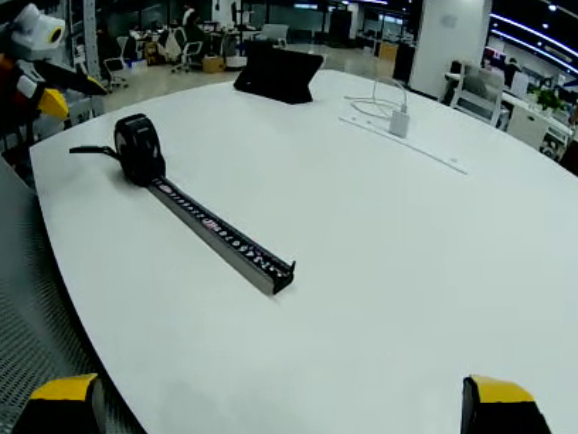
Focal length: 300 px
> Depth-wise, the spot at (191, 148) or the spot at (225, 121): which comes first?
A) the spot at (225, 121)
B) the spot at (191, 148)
B
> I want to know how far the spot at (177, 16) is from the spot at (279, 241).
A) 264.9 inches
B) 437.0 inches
A
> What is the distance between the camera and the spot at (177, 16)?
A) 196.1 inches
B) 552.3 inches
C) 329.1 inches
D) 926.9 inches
A
